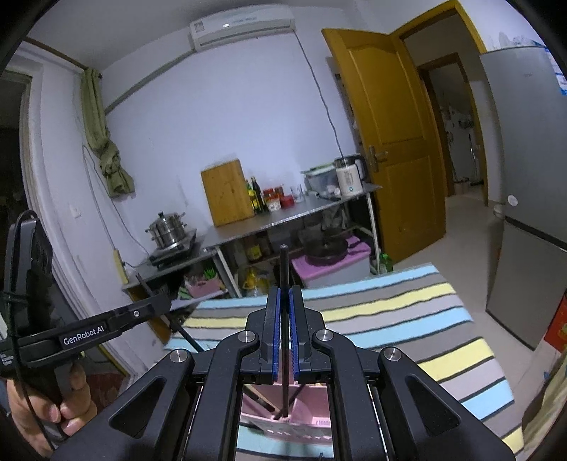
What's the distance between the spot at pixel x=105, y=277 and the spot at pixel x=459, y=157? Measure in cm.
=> 445 cm.
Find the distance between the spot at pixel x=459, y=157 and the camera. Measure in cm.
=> 245 cm.
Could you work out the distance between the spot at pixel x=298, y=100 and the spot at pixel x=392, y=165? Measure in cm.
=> 87 cm.
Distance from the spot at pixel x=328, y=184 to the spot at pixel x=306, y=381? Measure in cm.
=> 151 cm.
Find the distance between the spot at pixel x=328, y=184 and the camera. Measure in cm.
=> 148 cm.
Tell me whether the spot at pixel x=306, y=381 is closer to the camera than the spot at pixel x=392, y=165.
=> Yep.
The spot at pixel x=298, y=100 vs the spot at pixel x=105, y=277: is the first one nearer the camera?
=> Nope.
